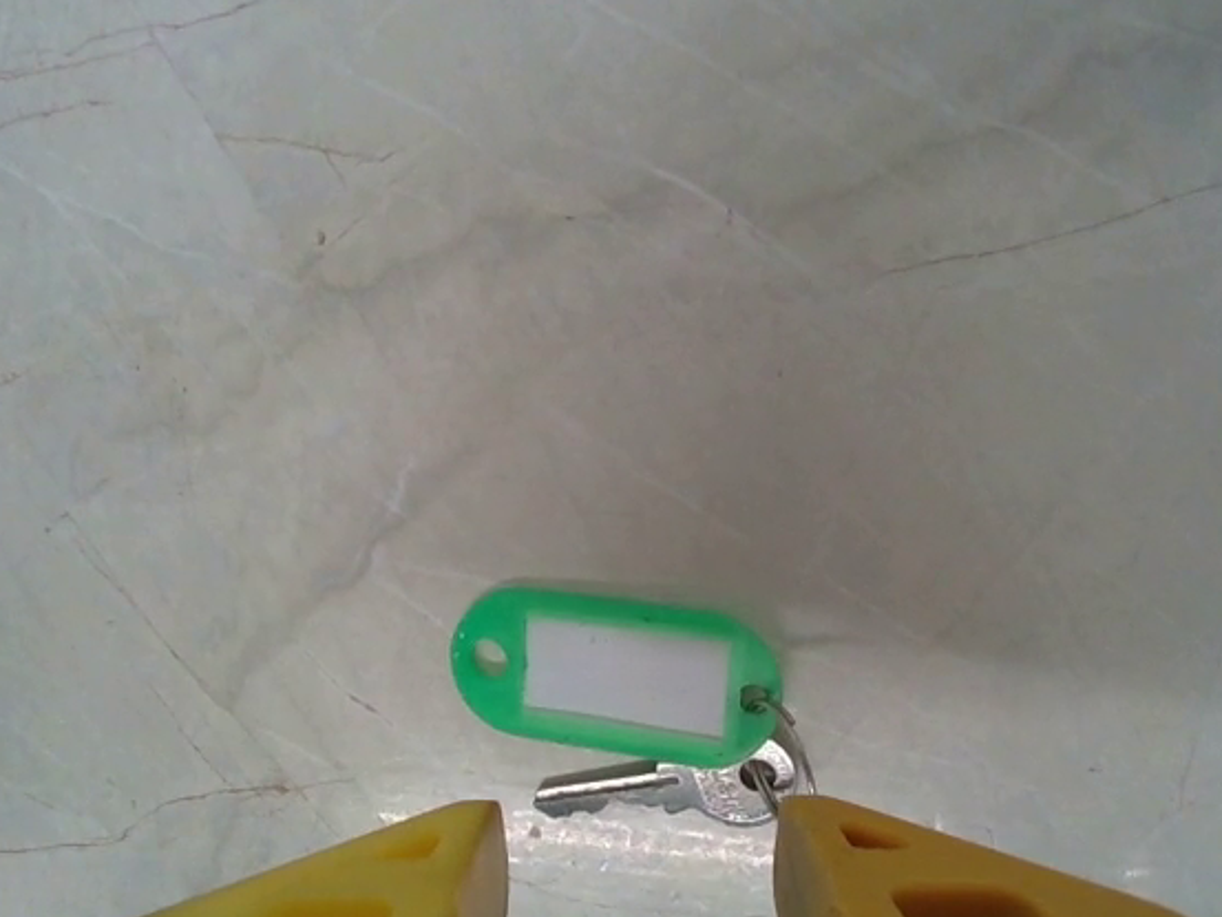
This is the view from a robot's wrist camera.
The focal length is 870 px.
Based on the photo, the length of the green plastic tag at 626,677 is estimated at 4.8cm.
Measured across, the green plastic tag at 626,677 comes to 2.3cm.
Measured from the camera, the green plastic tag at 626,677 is 12.6cm away.
